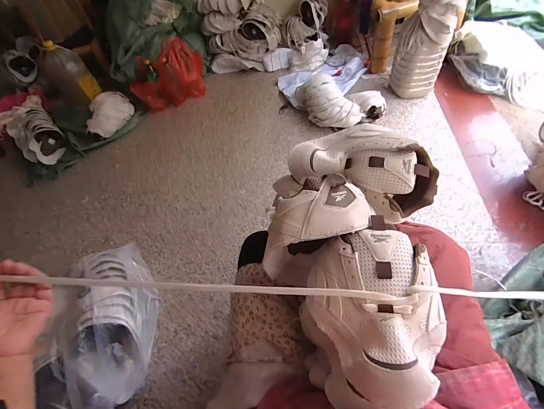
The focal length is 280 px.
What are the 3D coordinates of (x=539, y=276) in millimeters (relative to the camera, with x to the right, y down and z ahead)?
(662, 178, 682)

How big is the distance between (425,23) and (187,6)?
1.26 meters

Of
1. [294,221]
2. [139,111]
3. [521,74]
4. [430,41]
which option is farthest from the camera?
[139,111]

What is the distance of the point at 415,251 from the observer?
321 millimetres

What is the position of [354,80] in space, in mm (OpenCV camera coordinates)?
(440, -660, 1471)

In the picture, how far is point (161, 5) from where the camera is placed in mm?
1546

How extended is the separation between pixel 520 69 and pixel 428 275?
59.31 inches

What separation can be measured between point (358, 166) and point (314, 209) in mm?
115

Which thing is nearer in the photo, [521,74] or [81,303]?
[81,303]

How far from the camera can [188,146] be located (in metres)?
1.35

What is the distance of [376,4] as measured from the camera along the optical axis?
1323 millimetres

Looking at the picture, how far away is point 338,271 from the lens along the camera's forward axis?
0.32 meters

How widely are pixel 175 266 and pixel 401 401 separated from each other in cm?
84.3

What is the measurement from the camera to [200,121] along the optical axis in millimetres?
1455

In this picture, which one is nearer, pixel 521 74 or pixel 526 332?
pixel 526 332

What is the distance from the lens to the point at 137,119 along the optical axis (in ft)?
4.94

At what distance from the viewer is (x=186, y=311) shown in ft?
2.82

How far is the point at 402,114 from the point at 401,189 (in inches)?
42.41

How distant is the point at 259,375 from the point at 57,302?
0.64 meters

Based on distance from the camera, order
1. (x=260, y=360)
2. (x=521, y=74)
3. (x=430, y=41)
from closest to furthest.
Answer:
(x=260, y=360)
(x=430, y=41)
(x=521, y=74)

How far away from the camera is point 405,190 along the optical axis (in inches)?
14.58

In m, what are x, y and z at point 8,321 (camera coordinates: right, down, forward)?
(-0.312, 0.139, 0.327)
